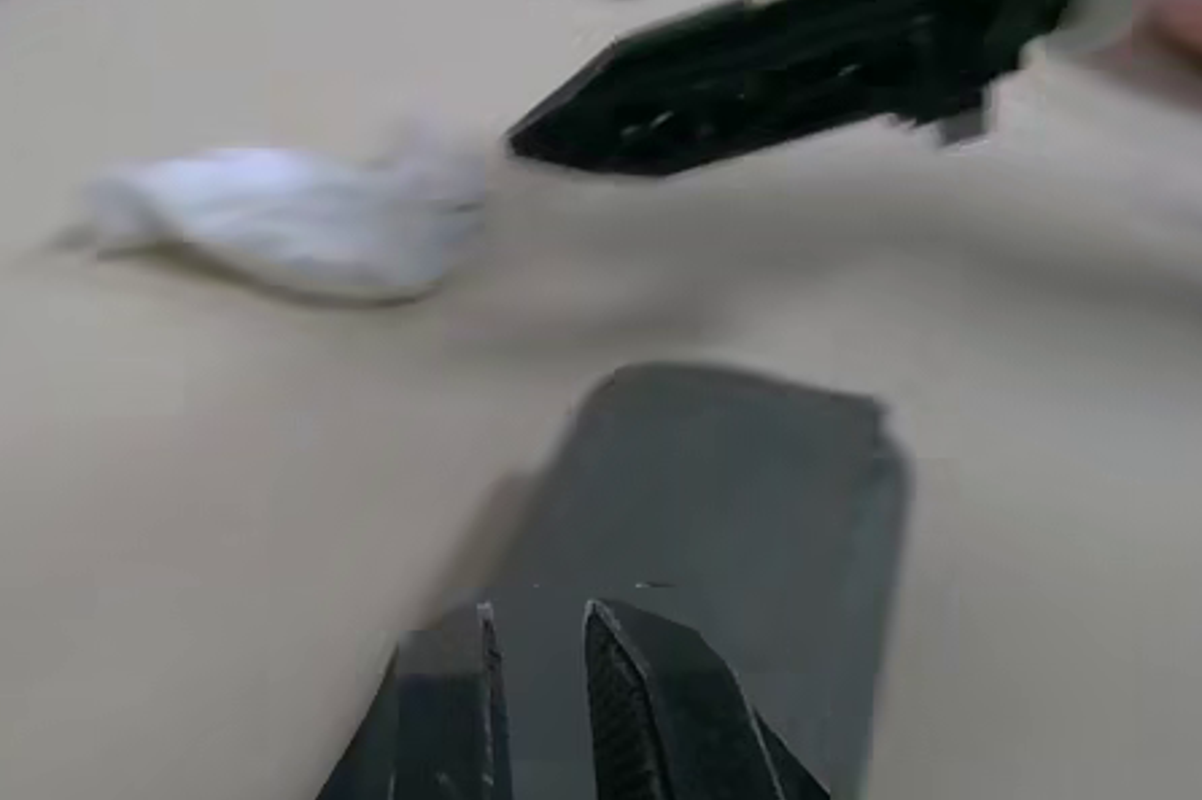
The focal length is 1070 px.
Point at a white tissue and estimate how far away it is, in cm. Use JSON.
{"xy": [313, 227], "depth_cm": 26.3}
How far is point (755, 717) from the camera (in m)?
0.074
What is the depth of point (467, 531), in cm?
19.7
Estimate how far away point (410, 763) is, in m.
0.070
